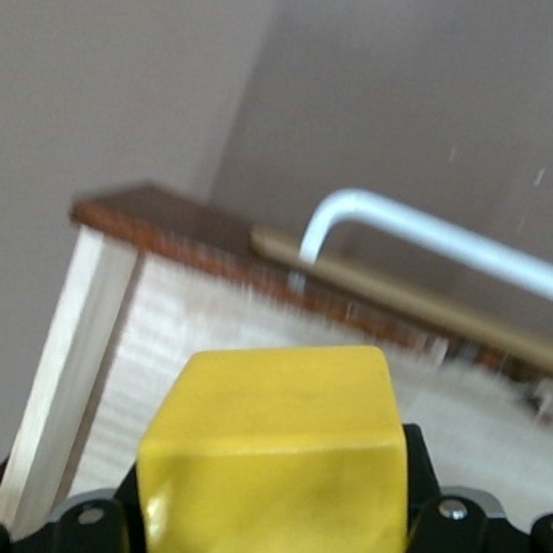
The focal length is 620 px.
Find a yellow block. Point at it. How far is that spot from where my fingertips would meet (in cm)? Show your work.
Where the fingertips would meet: pixel (288, 452), depth: about 16.4 cm
Yellow block: pixel (273, 457), depth: about 11.2 cm
Ahead = object depth - fingertip depth = 11.2 - 16.4 = -5.2 cm
Right of the fingertips: about 0.1 cm
Down from the fingertips: about -1.8 cm
Distance = sqrt(ahead^2 + right^2 + down^2) = sqrt((-5.2)^2 + 0.1^2 + (-1.8)^2) = 5.5 cm
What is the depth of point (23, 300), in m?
0.418
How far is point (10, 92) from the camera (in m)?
0.388
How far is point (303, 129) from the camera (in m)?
0.383
